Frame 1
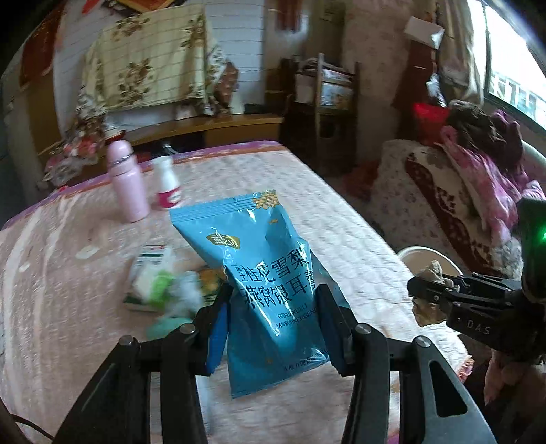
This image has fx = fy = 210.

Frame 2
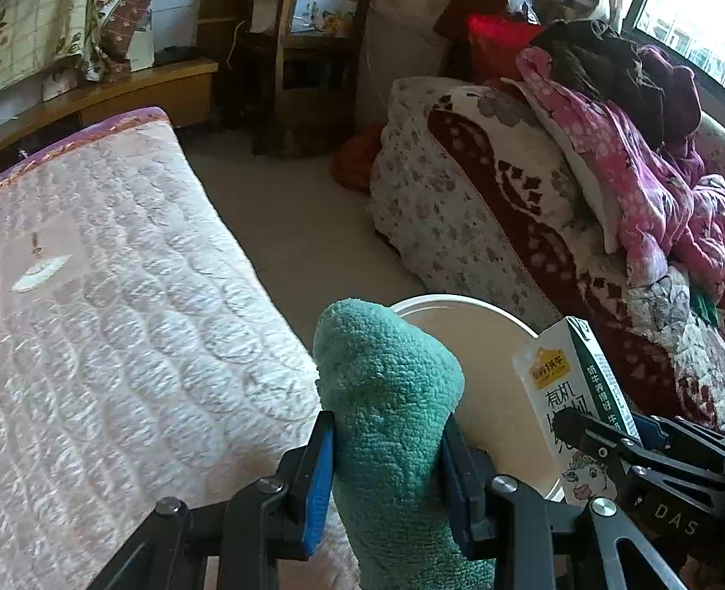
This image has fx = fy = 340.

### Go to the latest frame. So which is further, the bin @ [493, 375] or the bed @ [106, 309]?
The bin.

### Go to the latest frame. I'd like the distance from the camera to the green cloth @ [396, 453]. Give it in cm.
9.3 centimeters.

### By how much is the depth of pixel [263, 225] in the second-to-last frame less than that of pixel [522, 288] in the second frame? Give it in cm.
46.4 centimeters.

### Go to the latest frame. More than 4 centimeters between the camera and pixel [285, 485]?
Yes.

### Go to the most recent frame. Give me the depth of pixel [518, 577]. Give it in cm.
4.0 centimeters.

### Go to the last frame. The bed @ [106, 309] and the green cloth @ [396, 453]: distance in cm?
22.6 centimeters.

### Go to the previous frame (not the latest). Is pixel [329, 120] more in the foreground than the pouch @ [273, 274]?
No.

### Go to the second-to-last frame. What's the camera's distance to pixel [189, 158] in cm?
62.5 centimeters.

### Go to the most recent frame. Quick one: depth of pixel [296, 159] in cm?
129.7 centimeters.

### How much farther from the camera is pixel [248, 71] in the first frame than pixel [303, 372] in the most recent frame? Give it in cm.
116.8 centimeters.

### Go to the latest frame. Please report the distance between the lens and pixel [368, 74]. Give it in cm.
122.3 centimeters.

